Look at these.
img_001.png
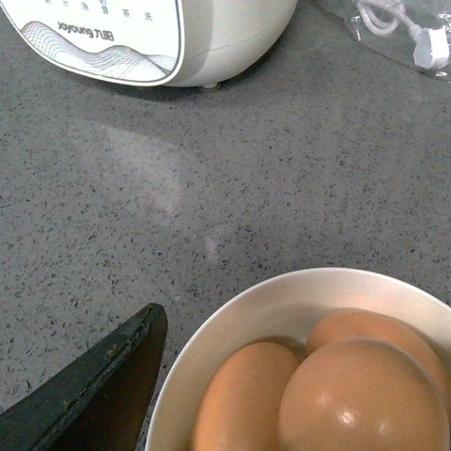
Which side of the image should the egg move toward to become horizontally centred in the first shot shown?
left

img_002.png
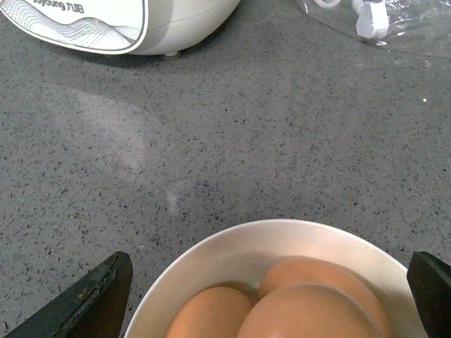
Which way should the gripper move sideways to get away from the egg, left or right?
left

